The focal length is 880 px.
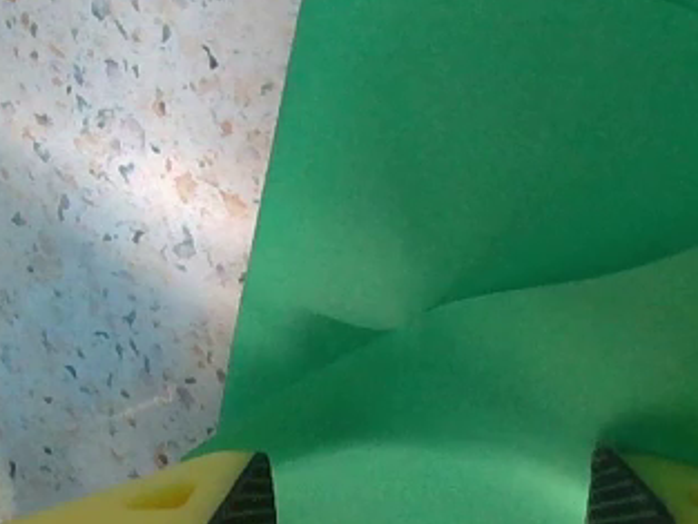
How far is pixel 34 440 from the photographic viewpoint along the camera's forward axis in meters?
0.17

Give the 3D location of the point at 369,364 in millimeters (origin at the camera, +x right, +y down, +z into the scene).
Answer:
(2, 12, 104)

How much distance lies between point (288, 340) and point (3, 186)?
0.07m

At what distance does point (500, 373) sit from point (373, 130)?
2.9cm

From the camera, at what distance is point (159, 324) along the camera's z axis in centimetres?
13.4

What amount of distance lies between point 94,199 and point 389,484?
6.3cm

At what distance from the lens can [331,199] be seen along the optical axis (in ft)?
0.33

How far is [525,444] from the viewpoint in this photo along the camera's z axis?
9.3cm

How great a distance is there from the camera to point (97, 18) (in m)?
0.12

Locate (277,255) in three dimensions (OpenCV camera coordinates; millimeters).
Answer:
(-9, -1, 110)

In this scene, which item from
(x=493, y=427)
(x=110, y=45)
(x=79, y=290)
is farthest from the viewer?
(x=79, y=290)

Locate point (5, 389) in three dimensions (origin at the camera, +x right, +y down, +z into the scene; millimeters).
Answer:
(-63, 23, 168)

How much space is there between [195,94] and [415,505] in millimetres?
58

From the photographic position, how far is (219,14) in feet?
0.35

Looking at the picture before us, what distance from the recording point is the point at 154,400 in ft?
0.46

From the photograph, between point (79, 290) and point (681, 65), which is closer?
point (681, 65)

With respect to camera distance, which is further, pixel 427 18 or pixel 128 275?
pixel 128 275

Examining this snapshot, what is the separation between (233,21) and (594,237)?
53mm

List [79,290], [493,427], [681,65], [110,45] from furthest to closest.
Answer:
[79,290]
[110,45]
[493,427]
[681,65]

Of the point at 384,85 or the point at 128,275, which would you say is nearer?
the point at 384,85

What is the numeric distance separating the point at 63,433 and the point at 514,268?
10.2 centimetres

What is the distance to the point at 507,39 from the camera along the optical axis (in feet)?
0.27

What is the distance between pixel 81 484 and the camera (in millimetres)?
161
